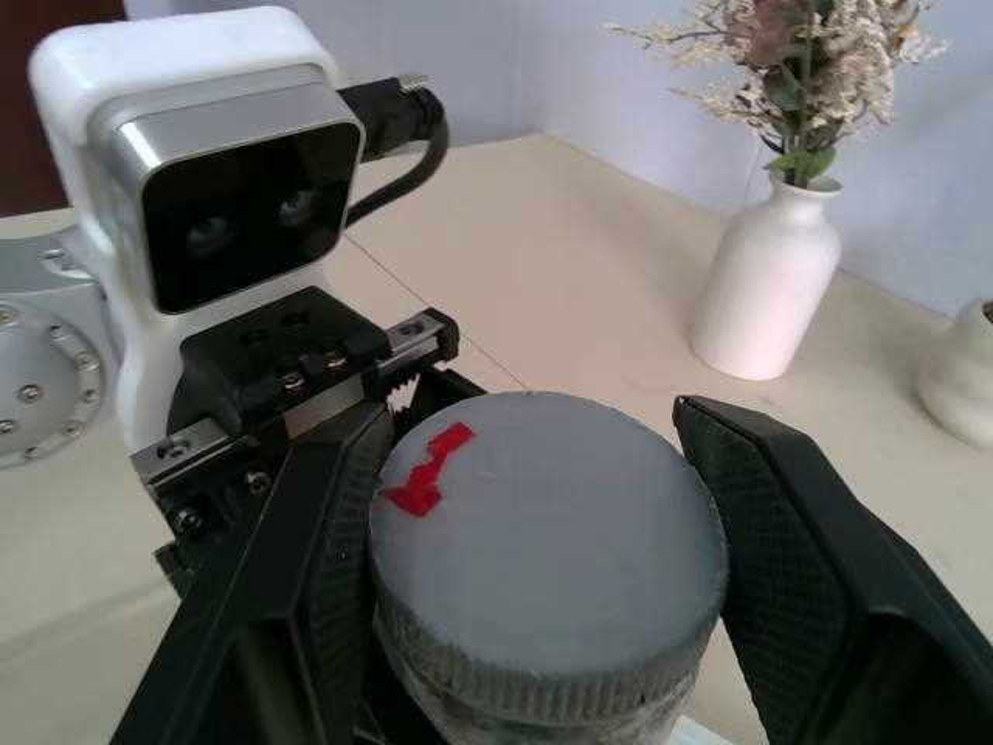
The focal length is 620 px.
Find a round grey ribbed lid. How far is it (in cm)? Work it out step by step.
Position in the image: (545, 544)
Endpoints: (374, 568), (728, 568)
Span in pixels = 728 - 374 = 354 px
Actual span ≈ 4.4 cm
Depth = focal length × actual span / span in pixels = 620 × 4.4 / 354 = 7.7 cm
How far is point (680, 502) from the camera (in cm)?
8.4
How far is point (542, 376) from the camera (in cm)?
43.7
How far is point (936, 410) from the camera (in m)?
0.429
